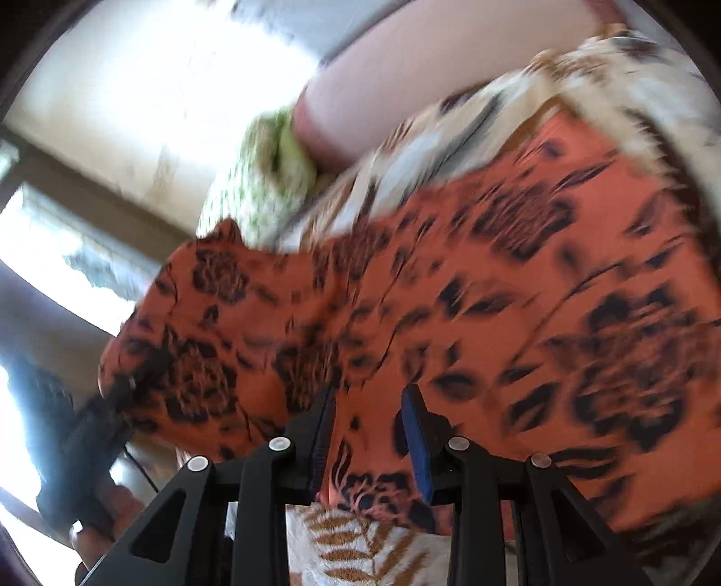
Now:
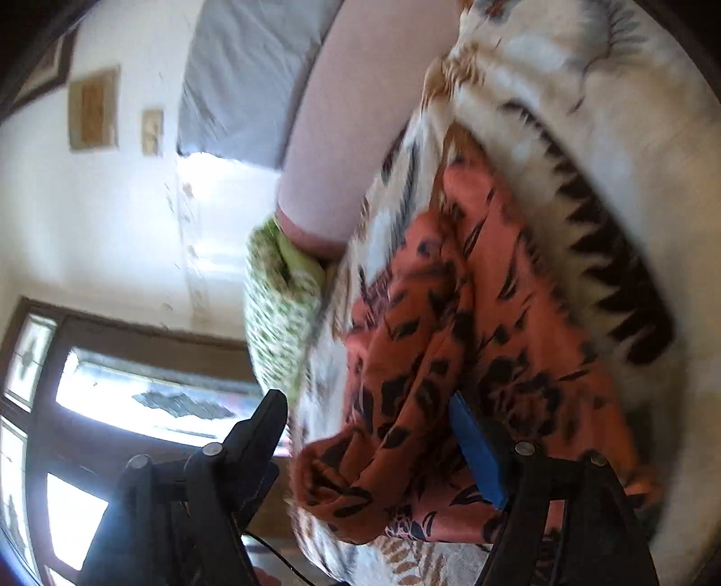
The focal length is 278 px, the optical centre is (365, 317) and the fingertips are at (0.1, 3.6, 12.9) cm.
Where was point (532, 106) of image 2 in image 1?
[661, 123]
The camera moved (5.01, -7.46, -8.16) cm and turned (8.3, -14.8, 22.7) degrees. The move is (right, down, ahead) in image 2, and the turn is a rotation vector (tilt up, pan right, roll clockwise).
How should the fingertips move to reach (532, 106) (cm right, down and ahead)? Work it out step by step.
Match in image 1: (661, 123)
Lens distortion: too large to triangulate
Depth: about 13.1 cm
Right of the camera: about 12.3 cm
Down from the camera: about -15.6 cm
From the fingertips = (right, down, depth) - fingertips = (12.3, -15.6, 13.1) - (0.1, 3.6, 12.9) = (12.2, -19.2, 0.2) cm
Between the fingers? no
